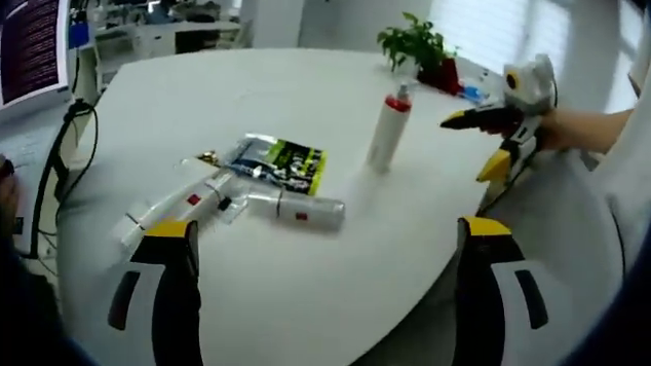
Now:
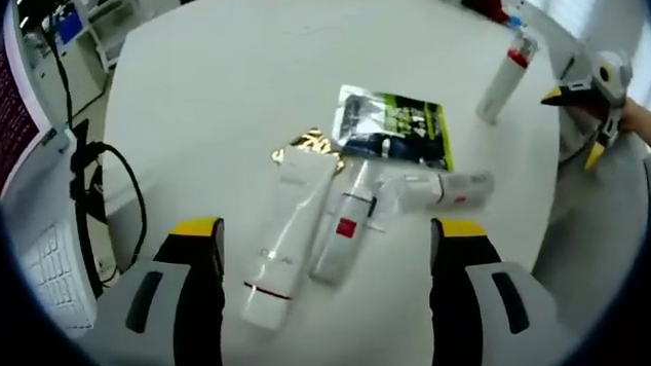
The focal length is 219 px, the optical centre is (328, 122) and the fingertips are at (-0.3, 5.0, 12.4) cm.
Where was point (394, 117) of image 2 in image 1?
[276, 154]
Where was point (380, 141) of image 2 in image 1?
[254, 166]
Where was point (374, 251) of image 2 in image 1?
[215, 233]
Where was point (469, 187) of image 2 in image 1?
[311, 207]
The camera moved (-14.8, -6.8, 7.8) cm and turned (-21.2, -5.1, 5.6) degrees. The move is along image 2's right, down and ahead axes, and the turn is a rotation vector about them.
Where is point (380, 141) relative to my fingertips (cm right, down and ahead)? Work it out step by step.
Match in image 1: (254, 166)
Lens distortion: small
Without the rotation = (254, 166) rotated by (21.2, 5.1, -5.6) degrees = (276, 90)
Disparity in x = 276 - 380 = -104 px
Pixels from centre = 276 - 328 = -52 px
Depth = (focal length · move right - pixels from centre · move ahead) / disparity = (219 · (-14.8) - (-52) · 7.8) / (-104) = (-3241.2 - (-405.6)) / (-104) = -2835.6 / (-104) = 27.3 cm
Right of the camera = (x - centre x) · depth / focal length = (380 - 328) · 27.3 / 219 = 6.5 cm
Down from the camera = (y - centre y) · depth / focal length = (141 - 122) · 27.3 / 219 = 2.4 cm
Offset = (right, down, depth) - fingertips = (6.5, 2.4, 27.3) - (-0.3, 5.0, 12.4) = (6.8, -2.6, 14.9) cm
Would the fingertips close on that exact spot? no
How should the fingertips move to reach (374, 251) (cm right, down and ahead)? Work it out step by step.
Match in image 1: (215, 233)
Lens distortion: too large to triangulate
Estimated depth ≈ 18.1 cm
Right of the camera ≈ 4.4 cm
Down from the camera ≈ 12.4 cm
Offset = (right, down, depth) - fingertips = (4.4, 12.4, 18.1) - (-0.3, 5.0, 12.4) = (4.7, 7.4, 5.7) cm
Would the fingertips close on that exact spot? no
